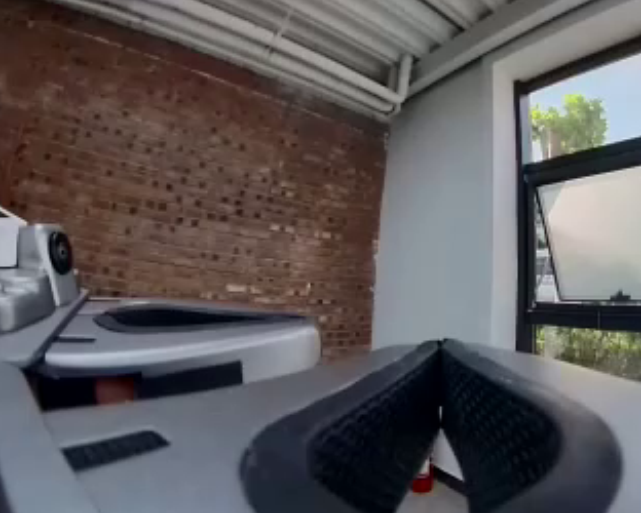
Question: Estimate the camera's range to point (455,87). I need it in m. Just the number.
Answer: 1.70

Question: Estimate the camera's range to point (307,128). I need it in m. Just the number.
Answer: 2.13

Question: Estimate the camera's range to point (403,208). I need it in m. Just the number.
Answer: 2.10

